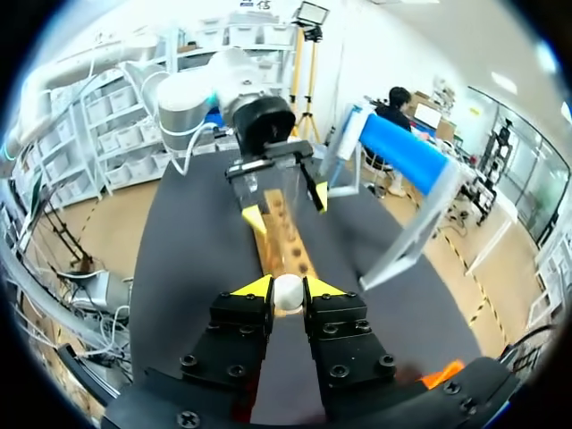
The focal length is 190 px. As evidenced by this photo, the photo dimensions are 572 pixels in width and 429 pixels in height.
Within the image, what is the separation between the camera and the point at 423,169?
0.757 feet

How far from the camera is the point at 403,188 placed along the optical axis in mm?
2086

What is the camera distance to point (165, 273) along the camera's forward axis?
319mm

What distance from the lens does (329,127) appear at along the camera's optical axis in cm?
259.2

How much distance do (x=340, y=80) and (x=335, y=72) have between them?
150mm

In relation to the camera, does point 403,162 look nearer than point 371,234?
Yes

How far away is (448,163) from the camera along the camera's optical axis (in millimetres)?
189

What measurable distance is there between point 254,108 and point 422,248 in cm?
39.9

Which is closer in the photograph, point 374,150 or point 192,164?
point 374,150

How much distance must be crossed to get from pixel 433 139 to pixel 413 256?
1.784 meters

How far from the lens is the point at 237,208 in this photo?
485 millimetres

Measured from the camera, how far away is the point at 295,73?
55.92 inches

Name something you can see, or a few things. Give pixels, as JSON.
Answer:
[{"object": "stopper", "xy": [288, 296]}]

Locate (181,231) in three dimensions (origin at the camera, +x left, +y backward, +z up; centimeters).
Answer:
(26.5, -40.8, -5.7)

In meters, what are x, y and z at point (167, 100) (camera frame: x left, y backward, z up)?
(0.208, -0.232, 0.185)

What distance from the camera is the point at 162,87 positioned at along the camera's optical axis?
0.225 metres

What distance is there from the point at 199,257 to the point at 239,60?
415 millimetres

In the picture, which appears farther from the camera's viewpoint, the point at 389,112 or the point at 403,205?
the point at 403,205
